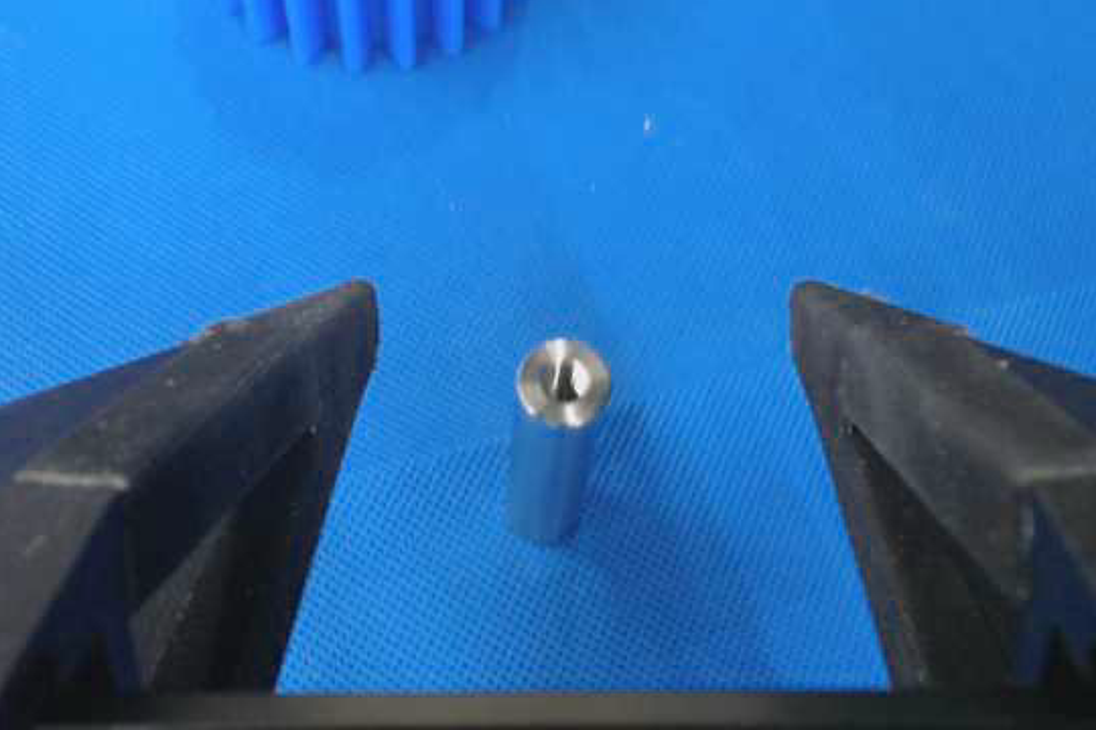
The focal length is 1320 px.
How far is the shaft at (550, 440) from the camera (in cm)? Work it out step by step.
True size ≈ 1.1 cm
Opposite edges: (512, 437), (591, 444)
Size in the image = √((591 - 512)² + (444 - 437)²) = 79 px
Depth = focal length · true size / size in the image = 1320 · 1.1 / 79 = 18.4 cm
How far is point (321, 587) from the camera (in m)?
0.19
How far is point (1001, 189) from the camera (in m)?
0.24
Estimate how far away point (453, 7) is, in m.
0.24
